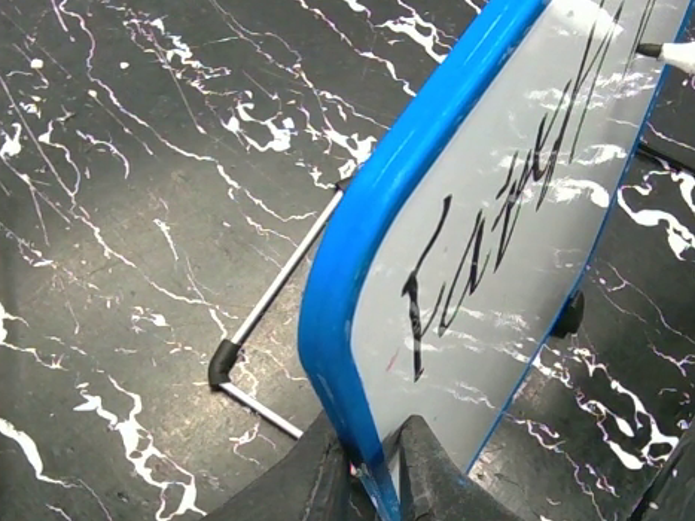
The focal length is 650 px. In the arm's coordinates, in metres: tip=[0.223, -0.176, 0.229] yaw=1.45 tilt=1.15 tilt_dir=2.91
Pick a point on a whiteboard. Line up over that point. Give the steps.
Whiteboard: at (466, 224)
Where the gripper would land: (372, 422)
Gap right in the image ≈ 0.005 m
Gap up in the image ≈ 0.027 m
Image right, in the arm's axes = (cos(yaw), sin(yaw)) = (cos(1.45), sin(1.45)) = (0.121, 0.993)
Image up, in the arm's axes = (-sin(yaw), cos(yaw)) = (-0.993, 0.121)
Move = gap right × image right + gap up × image up = 0.005 × (0.121, 0.993) + 0.027 × (-0.993, 0.121) = (-0.026, 0.008) m
Target = tip + move = (0.223, -0.176) + (-0.026, 0.008) = (0.197, -0.168) m
Length of the move = √((-0.026)² + 0.008²) = 0.027 m
Lined up before the move (within 0.02 m)? 0.027 ≥ 0.02, so no
